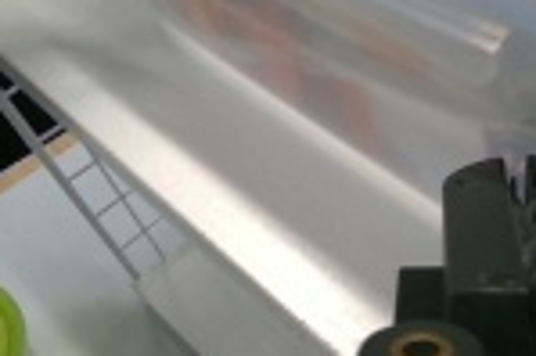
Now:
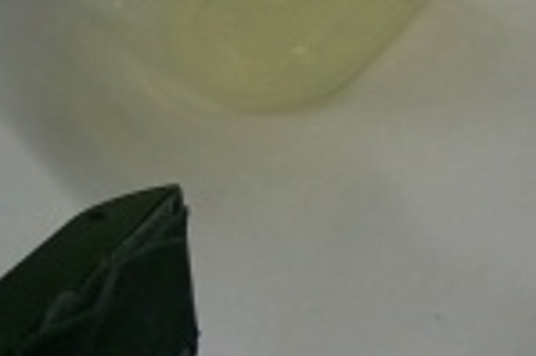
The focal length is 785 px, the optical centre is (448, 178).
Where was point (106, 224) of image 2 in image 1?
on the gripper
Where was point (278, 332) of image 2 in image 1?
out of view
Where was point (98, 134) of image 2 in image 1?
out of view
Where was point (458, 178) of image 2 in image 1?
out of view
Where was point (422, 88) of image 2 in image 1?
out of view
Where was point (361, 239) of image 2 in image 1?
out of view
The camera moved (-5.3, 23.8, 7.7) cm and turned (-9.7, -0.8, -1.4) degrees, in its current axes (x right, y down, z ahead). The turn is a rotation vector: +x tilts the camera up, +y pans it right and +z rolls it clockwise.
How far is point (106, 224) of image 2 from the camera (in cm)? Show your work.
In image 1: it moves with the camera, so can't triangulate
Depth: about 8.2 cm
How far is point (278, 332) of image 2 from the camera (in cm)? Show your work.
In image 1: out of view, so can't triangulate
Depth: about 15.2 cm
